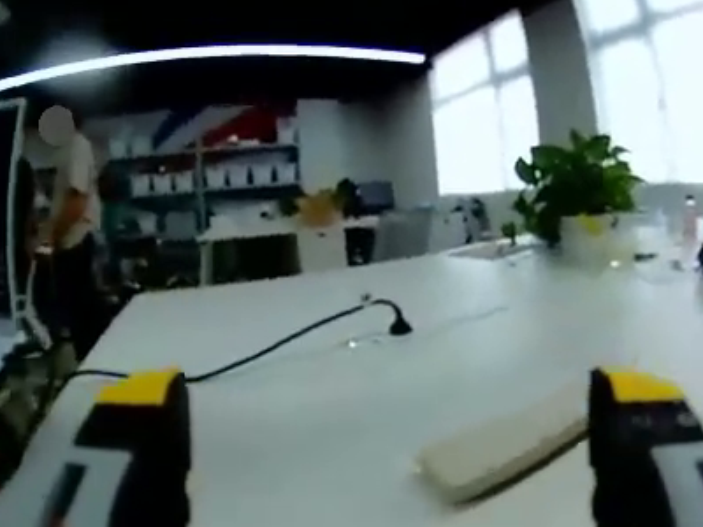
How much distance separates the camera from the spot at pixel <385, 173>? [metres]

The camera depth at the spot at pixel <385, 173> is 5.31 m.

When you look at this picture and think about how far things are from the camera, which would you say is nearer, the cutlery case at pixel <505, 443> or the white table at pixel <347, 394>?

Checking the cutlery case at pixel <505, 443> against the white table at pixel <347, 394>, the one with less depth is the cutlery case.

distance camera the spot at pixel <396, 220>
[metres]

From where the picture was taken, the spot at pixel <396, 220> is about 2.00 m away.

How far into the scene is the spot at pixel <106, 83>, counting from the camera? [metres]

The spot at pixel <106, 83> appears at a camera distance of 3.75 m.

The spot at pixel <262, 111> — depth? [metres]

The photo places the spot at pixel <262, 111> at a depth of 4.73 m.

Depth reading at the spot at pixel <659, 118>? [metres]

The camera is separated from the spot at pixel <659, 118> by 1.64 m.

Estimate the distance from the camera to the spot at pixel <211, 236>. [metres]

The spot at pixel <211, 236> lies at roughly 2.88 m from the camera.

